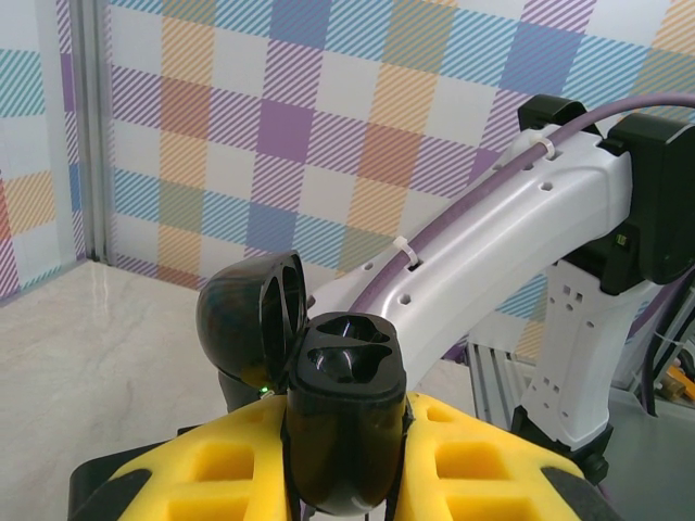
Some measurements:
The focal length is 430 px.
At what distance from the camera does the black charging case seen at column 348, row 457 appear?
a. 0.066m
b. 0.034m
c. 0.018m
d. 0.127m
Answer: a
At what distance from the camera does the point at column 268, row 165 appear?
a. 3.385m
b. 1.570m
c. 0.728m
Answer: c
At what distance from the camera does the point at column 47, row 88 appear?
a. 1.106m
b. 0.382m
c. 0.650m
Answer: c
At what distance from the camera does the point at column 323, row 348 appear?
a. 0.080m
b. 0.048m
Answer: a
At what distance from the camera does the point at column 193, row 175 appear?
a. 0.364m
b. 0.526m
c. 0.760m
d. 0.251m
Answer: c
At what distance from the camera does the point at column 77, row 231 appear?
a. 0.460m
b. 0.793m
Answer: b
